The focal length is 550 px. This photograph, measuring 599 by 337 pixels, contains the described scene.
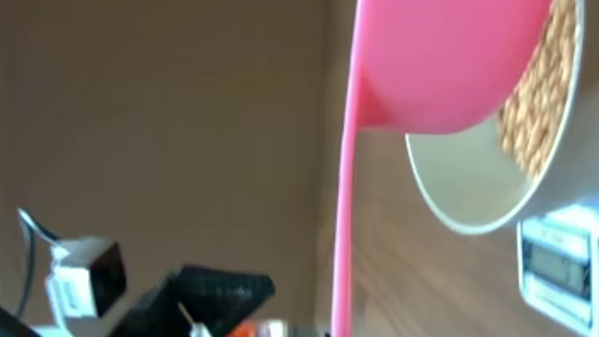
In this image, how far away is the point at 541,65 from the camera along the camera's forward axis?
0.887 ft

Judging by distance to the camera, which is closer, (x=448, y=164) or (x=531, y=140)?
(x=531, y=140)

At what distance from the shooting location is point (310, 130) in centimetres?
105.5

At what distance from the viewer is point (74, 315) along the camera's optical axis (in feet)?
1.193

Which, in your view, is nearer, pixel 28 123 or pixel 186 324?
pixel 186 324

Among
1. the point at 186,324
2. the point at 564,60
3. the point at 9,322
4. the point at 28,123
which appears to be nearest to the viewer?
the point at 564,60

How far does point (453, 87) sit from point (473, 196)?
0.202 meters

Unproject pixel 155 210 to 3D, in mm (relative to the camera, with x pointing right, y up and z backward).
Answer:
(-262, -77, -1041)

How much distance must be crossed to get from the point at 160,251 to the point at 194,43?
38.8cm

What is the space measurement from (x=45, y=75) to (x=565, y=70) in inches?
36.51

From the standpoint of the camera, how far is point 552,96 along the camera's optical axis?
0.863ft

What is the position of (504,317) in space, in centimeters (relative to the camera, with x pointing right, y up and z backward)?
(15.7, -11.4, -41.1)

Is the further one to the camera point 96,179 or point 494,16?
point 96,179

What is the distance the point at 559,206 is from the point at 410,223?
14.69 inches

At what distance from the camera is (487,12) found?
9.7 cm

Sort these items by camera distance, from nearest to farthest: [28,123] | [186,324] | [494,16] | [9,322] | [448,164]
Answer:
[494,16]
[448,164]
[9,322]
[186,324]
[28,123]

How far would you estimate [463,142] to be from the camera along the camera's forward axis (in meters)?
0.327

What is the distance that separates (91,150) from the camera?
1.010m

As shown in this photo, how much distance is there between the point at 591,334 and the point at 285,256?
81.8cm

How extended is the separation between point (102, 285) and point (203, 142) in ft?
2.223

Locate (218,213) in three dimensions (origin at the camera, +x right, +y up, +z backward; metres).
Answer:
(-0.149, -0.085, -1.055)

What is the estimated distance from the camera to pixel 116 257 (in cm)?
38.2

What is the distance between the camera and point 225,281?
1.373 feet
